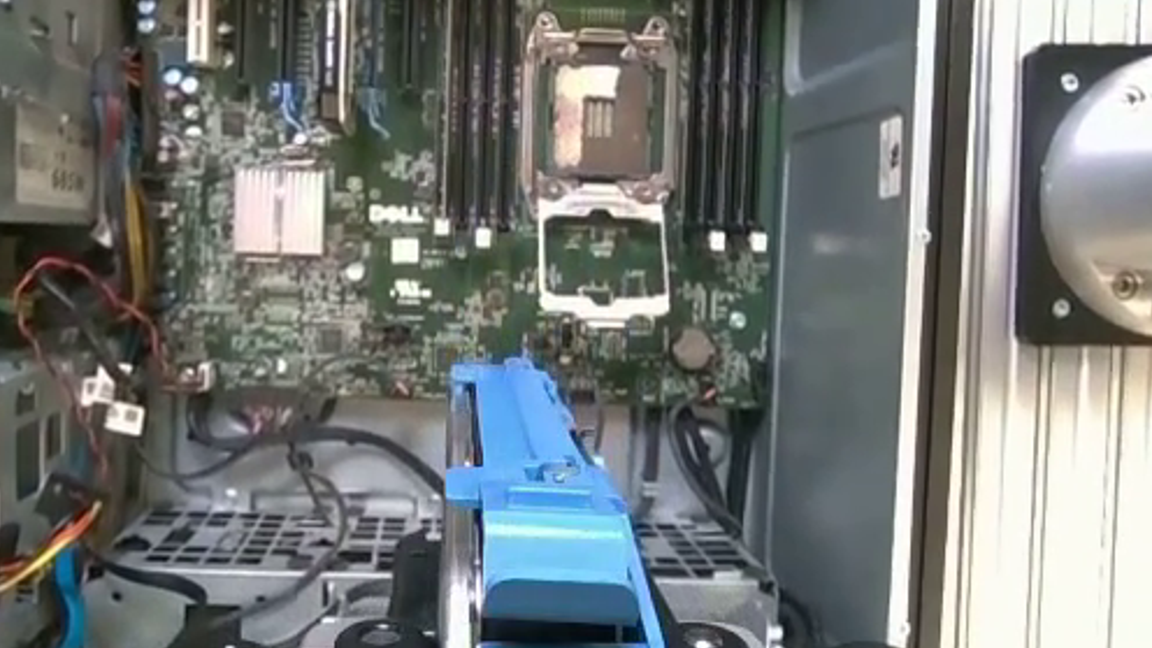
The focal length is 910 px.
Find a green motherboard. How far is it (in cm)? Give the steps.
Position in the image: (470, 175)
Endpoints: (149, 88), (776, 105)
Apparent size = √((776 - 149)² + (105 - 88)²) = 627 px
Physical size ≈ 31.3 cm
Depth = focal length · physical size / apparent size = 910 · 31.3 / 627 = 45.4 cm
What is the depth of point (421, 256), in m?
0.457
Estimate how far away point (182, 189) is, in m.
0.453
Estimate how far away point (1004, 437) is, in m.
0.493
